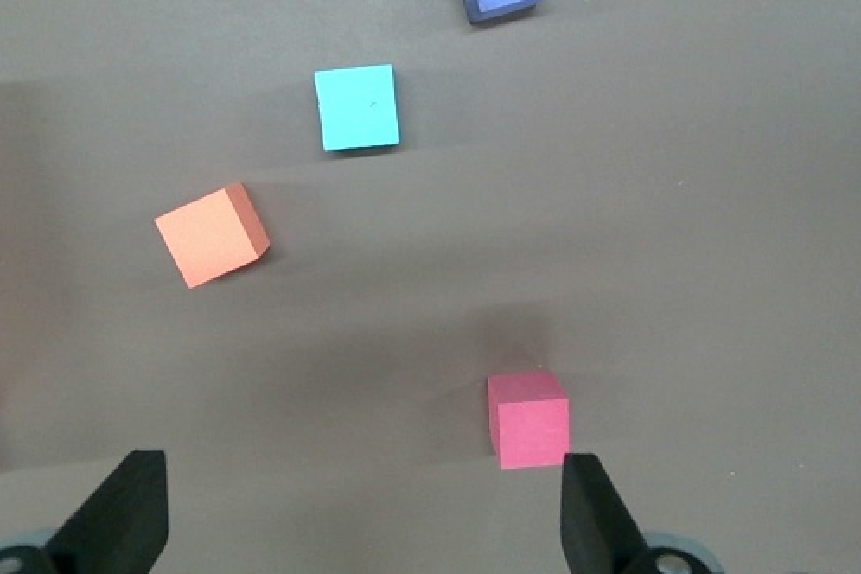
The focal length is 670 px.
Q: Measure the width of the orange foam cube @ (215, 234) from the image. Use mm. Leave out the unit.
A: 75
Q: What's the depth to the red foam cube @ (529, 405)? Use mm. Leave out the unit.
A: 545
